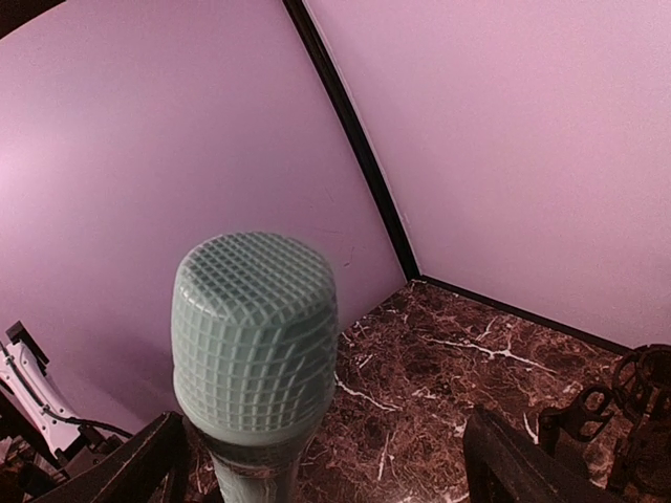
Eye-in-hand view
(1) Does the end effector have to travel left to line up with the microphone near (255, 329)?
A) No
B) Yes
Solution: B) Yes
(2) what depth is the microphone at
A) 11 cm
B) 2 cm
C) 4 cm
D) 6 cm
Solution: D) 6 cm
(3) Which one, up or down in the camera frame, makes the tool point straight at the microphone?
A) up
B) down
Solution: A) up
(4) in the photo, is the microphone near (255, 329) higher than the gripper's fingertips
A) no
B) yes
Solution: B) yes
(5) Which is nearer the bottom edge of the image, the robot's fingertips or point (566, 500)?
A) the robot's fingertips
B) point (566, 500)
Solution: B) point (566, 500)
